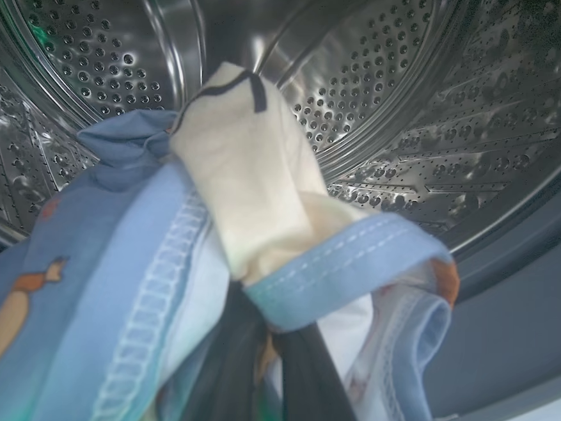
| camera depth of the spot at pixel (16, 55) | 270 mm |
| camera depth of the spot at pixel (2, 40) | 259 mm |
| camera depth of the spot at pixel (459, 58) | 332 mm |
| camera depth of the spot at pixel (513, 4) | 272 mm |
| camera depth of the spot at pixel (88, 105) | 316 mm |
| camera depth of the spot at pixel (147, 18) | 298 mm |
